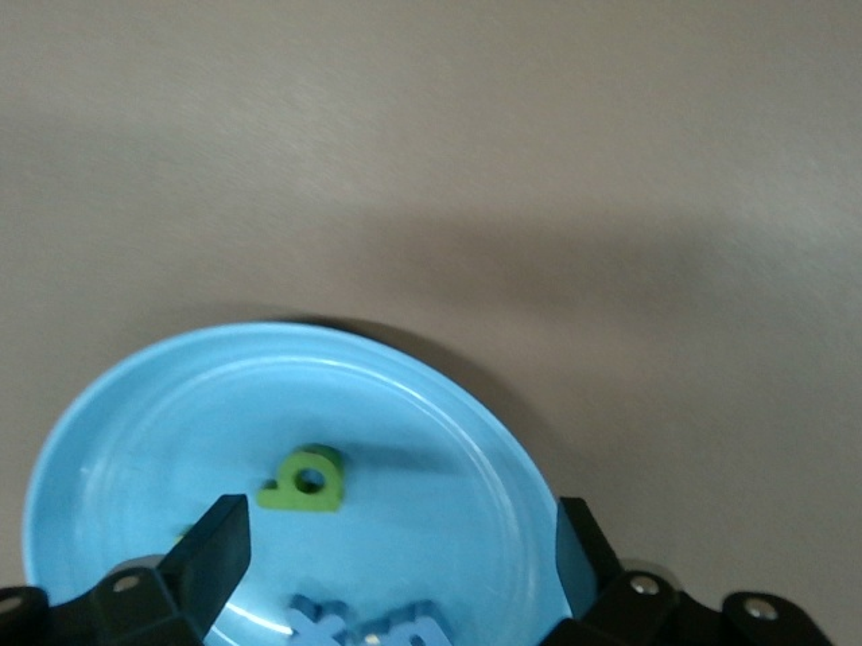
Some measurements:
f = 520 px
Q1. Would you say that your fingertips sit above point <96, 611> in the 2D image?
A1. Yes.

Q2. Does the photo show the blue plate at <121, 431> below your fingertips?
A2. No.

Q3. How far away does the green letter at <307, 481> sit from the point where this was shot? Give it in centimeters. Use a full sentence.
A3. From where the picture was taken, the green letter at <307, 481> is about 20.0 cm away.

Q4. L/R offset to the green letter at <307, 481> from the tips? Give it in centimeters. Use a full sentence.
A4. Laterally, the green letter at <307, 481> lies away from the gripper tips by 3.9 cm to the left.

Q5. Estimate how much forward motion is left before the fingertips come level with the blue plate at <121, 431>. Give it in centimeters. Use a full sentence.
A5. Ignoring sideways offset, the blue plate at <121, 431> is ahead of the fingertips along the gripper's axis by 3.1 cm.

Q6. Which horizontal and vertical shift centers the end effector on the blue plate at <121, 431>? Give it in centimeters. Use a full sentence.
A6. The gripper is lined up with the blue plate at <121, 431> once it moves 10.7 cm to the left and 2.1 cm up.

